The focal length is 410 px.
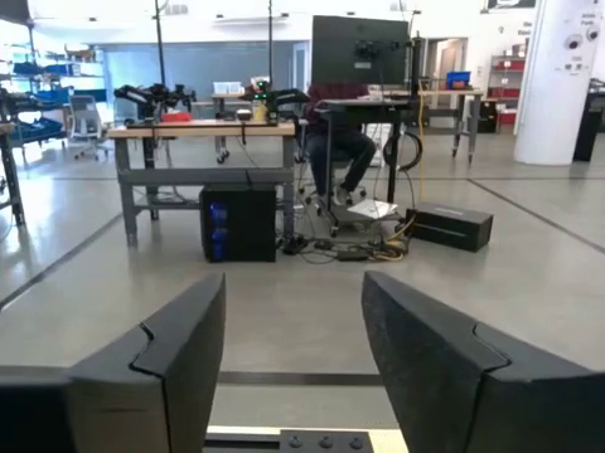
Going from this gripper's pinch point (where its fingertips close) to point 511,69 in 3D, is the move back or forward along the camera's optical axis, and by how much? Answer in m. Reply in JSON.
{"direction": "forward", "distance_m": 4.895}

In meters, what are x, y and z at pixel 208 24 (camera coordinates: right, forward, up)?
(-0.918, 3.898, 1.969)

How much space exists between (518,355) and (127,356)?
60mm

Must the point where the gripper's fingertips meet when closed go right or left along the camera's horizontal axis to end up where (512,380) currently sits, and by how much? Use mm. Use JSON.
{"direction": "right", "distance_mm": 28}

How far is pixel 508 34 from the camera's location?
4.911 m

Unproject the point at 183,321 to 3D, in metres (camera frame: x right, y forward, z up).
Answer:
(-0.022, 0.074, -0.018)

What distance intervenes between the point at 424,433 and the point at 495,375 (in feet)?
0.087

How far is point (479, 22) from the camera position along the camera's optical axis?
190.21 inches

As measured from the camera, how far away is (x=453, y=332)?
0.074 m

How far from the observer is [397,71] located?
2861mm

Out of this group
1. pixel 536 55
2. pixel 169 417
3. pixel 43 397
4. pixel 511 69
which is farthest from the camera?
pixel 511 69

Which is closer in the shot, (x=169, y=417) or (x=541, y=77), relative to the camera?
(x=169, y=417)

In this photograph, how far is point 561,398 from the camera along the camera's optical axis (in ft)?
0.160

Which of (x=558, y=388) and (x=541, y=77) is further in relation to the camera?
(x=541, y=77)

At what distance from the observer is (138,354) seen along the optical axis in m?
0.062

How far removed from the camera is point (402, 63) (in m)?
2.869

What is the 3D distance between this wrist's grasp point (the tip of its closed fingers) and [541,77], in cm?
459.6

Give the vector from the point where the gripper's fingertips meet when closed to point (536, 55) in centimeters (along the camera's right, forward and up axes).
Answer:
(211.3, 380.9, 157.3)

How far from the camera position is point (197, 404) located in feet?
0.248

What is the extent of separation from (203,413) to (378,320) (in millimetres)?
44

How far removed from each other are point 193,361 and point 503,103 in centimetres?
580.3

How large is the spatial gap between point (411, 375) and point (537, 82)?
15.170 feet

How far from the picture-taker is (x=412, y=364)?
0.082 m

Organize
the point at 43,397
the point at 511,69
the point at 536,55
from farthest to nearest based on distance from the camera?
the point at 511,69
the point at 536,55
the point at 43,397

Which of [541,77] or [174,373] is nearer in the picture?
[174,373]

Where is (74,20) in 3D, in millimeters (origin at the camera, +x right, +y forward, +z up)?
(-2276, 3862, 2066)
